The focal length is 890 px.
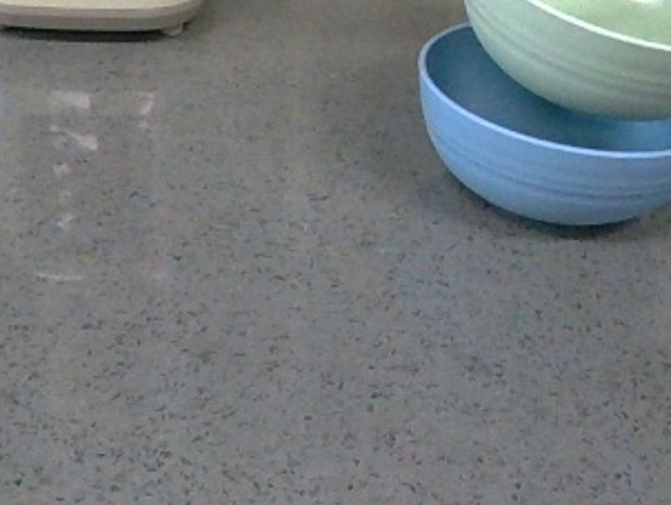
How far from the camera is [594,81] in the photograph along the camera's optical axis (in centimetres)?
35.4

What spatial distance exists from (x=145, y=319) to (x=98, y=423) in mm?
53

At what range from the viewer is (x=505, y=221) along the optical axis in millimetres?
400

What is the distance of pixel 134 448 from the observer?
0.911 ft

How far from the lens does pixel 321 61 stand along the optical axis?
52.6cm

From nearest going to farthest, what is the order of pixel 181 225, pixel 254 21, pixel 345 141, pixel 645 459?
pixel 645 459
pixel 181 225
pixel 345 141
pixel 254 21

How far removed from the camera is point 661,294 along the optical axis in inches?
14.63

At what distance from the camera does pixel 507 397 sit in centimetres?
31.5

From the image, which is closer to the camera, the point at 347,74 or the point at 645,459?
the point at 645,459

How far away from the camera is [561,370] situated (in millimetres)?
329

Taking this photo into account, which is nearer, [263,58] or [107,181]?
[107,181]

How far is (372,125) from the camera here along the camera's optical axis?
1.524ft

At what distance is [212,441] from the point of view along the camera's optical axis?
28.4 cm

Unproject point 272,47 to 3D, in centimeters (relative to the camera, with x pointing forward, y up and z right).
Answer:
(53.5, 12.5, -3.9)

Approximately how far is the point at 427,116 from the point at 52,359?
19.2cm

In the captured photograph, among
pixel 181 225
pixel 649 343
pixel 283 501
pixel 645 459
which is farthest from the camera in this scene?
pixel 181 225

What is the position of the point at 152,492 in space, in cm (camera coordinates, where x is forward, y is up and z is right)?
(26.5, -7.1, -5.5)

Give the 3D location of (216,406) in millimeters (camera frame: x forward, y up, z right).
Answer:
(295, -51, -40)

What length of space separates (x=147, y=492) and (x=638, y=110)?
0.241 metres

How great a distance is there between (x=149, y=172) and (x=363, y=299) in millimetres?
127

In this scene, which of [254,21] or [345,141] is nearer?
[345,141]

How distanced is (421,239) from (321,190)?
5.4 cm

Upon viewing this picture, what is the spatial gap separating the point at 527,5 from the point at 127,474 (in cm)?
22.2
